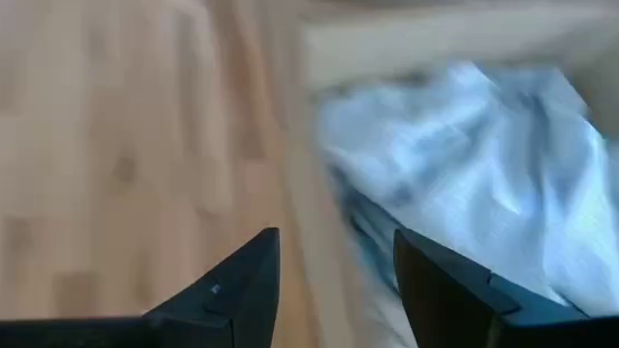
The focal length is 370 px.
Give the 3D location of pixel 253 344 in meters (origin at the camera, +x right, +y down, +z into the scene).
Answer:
(-0.011, 0.035, 0.073)

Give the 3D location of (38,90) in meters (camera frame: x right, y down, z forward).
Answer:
(-0.320, -0.099, 0.424)

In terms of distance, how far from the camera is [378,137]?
1.425 ft

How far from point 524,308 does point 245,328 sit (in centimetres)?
4.9

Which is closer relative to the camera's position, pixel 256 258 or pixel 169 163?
pixel 256 258

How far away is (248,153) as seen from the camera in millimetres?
424

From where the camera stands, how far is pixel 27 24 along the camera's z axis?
1.486 feet

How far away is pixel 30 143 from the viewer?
0.402 meters

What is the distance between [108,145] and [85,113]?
5.1 cm

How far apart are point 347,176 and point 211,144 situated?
0.163m

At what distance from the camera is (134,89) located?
0.437 meters

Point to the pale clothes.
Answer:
(482, 170)

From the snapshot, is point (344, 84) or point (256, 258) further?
point (344, 84)

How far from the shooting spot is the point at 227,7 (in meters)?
0.492

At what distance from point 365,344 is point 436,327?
318 millimetres

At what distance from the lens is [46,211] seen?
1.243 ft

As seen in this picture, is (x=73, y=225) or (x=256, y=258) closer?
(x=256, y=258)

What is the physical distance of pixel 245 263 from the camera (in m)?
0.080
